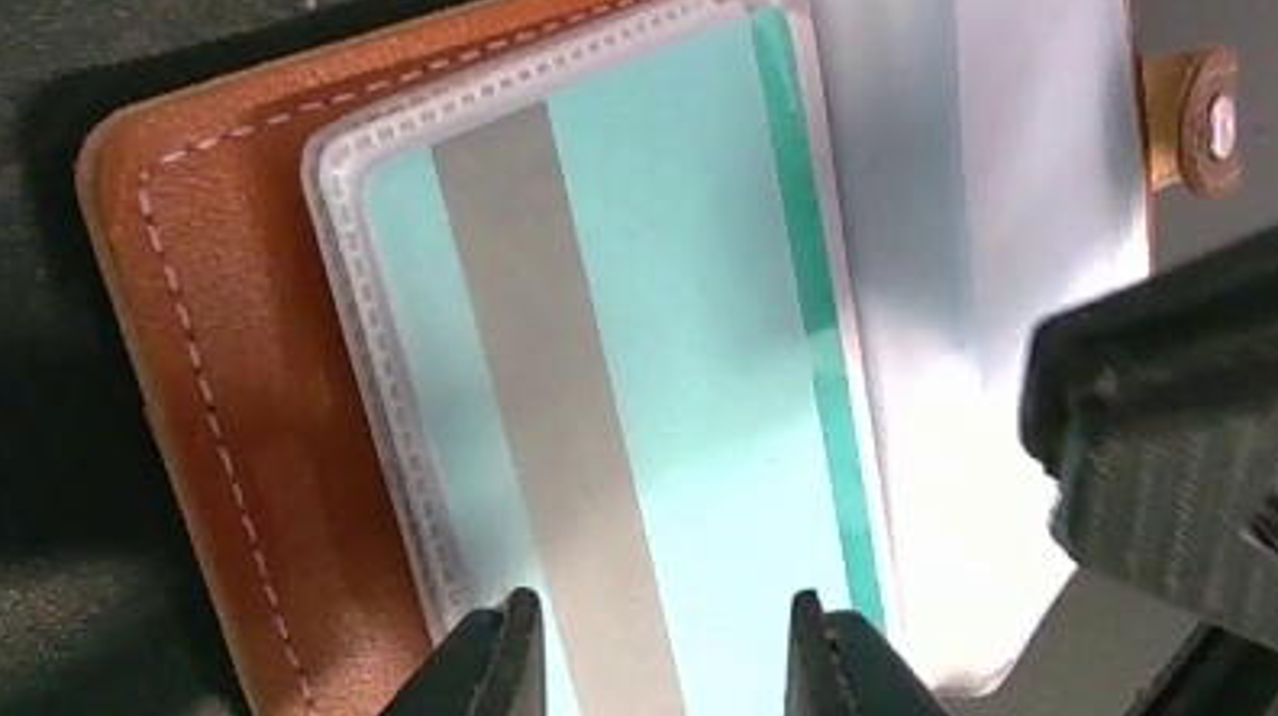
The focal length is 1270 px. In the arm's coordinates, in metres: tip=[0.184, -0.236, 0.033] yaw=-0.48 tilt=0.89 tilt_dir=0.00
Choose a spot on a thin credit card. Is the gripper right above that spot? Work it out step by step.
Thin credit card: pixel (601, 330)
Going straight down, the gripper lands at: (499, 609)
Gap right in the image ≈ 0.010 m
Gap up in the image ≈ 0.023 m
Image right, in the arm's axes = (cos(yaw), sin(yaw)) = (cos(-0.48), sin(-0.48)) = (0.887, -0.462)
Image up, in the arm's axes = (-sin(yaw), cos(yaw)) = (0.462, 0.887)
Move = gap right × image right + gap up × image up = 0.010 × (0.887, -0.462) + 0.023 × (0.462, 0.887) = (0.019, 0.016) m
Goal = tip + move = (0.184, -0.236) + (0.019, 0.016) = (0.203, -0.220) m
Distance to move = √(0.019² + 0.016²) = 0.025 m
Lined up (within 0.02 m)? 0.025 ≥ 0.02, so no
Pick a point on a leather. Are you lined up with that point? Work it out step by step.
Leather: pixel (192, 195)
Going straight down, the gripper lands at: (499, 609)
Gap right in the image ≈ -0.026 m
Gap up in the image ≈ 0.036 m
Image right, in the arm's axes = (cos(yaw), sin(yaw)) = (cos(-0.48), sin(-0.48)) = (0.887, -0.462)
Image up, in the arm's axes = (-sin(yaw), cos(yaw)) = (0.462, 0.887)
Move = gap right × image right + gap up × image up = -0.026 × (0.887, -0.462) + 0.036 × (0.462, 0.887) = (-0.006, 0.044) m
Goal = tip + move = (0.184, -0.236) + (-0.006, 0.044) = (0.178, -0.192) m
Distance to move = √((-0.006)² + 0.044²) = 0.044 m
Lined up (within 0.02 m)? 0.044 ≥ 0.02, so no
